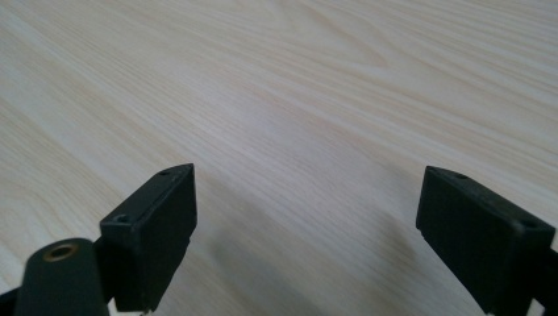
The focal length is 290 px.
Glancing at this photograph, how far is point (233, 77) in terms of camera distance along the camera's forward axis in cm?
14.9

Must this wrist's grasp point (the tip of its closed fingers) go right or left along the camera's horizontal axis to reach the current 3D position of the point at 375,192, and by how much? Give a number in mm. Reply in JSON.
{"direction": "right", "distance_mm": 31}

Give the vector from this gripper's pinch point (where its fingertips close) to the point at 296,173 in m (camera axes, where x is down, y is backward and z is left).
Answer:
(0.000, -0.009, 0.001)

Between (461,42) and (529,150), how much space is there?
72 millimetres

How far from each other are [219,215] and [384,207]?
0.066 m

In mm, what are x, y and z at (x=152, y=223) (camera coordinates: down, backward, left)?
(15, -66, 29)

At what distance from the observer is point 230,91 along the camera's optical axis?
0.474 ft

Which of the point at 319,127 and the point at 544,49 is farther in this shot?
the point at 544,49

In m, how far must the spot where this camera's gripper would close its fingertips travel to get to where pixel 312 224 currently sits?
0.020

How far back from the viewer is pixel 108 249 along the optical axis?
61mm

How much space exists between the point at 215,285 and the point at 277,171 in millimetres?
49

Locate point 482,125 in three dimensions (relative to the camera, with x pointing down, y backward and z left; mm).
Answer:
(-15, -132, -95)

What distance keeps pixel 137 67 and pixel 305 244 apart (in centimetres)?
12.7

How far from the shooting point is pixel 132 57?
0.518ft

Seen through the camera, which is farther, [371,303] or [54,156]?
[54,156]

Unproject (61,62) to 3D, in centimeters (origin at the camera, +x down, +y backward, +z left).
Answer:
(-5.3, -15.7, 12.0)

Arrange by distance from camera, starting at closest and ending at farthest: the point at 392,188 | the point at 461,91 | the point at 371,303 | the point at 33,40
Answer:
the point at 371,303, the point at 392,188, the point at 461,91, the point at 33,40

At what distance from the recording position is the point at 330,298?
9.8 cm

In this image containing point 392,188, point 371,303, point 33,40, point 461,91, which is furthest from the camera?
point 33,40

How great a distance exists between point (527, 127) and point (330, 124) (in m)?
0.090

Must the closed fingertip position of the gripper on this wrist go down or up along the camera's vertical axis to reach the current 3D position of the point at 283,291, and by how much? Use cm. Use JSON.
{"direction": "down", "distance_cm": 4.0}

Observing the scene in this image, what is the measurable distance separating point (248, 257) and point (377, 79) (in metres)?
0.107

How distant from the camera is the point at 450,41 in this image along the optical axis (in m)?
0.161

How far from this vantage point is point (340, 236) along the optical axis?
0.354 ft

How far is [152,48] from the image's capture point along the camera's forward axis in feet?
0.530

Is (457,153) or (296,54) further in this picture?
(296,54)

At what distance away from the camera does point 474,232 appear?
0.230 ft
